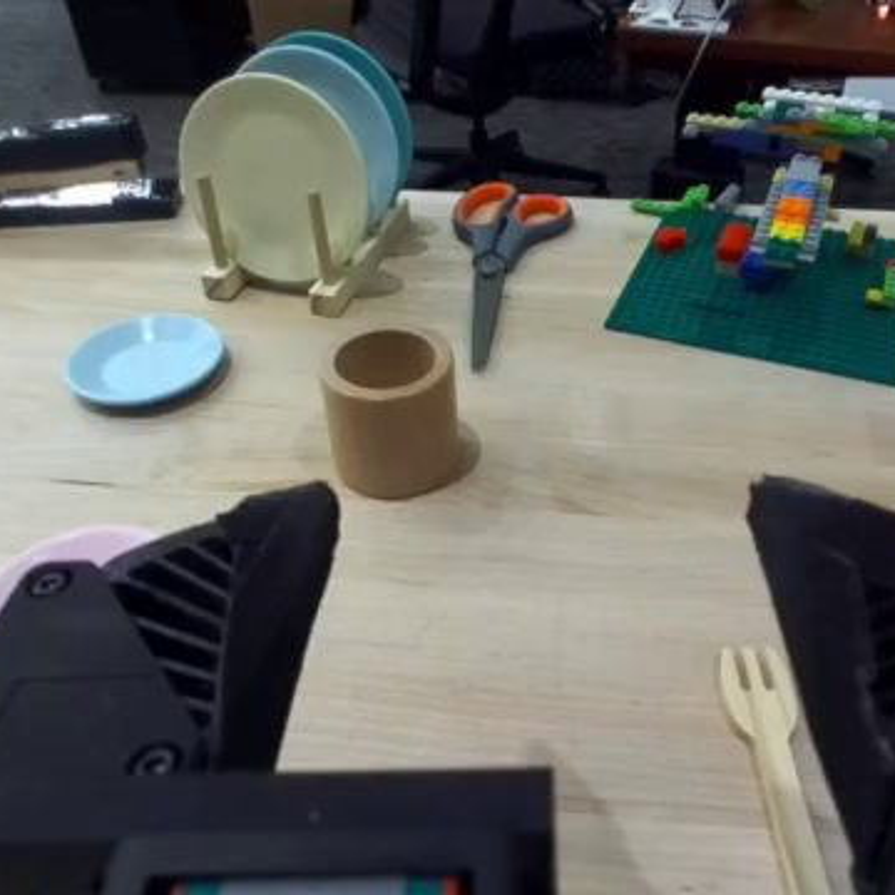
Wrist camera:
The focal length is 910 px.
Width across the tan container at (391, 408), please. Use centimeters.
roughly 5.6 cm
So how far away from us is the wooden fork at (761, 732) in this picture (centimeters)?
Somewhere near 31.4 cm.
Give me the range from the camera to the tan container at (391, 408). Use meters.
Maybe 0.375 m.
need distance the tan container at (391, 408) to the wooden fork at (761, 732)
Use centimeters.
They're about 18.9 cm apart.
